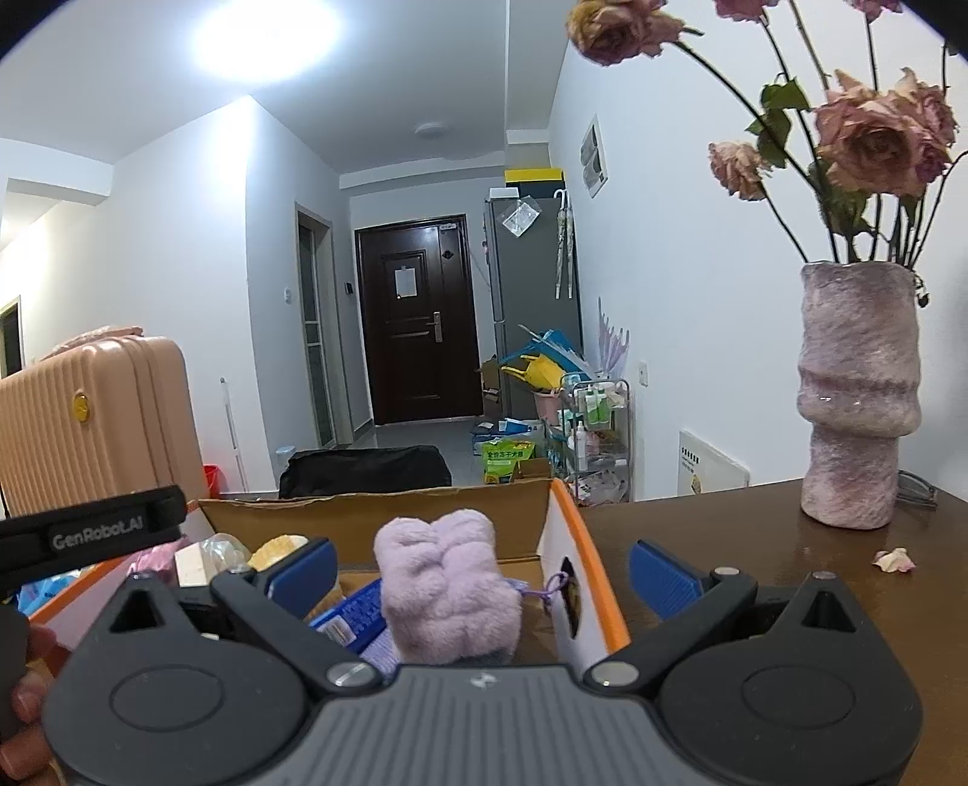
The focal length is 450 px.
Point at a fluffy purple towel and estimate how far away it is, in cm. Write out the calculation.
Position in the image: (452, 607)
Endpoints: (381, 599), (507, 583)
Span in pixels = √((507 - 381)² + (599 - 583)²) = 127 px
Actual span ≈ 4.9 cm
Distance from the camera = focal length × actual span / span in pixels = 450 × 4.9 / 127 = 17.4 cm
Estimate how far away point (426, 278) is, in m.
4.39
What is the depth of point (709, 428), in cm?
110.5
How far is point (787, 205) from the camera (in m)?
0.60
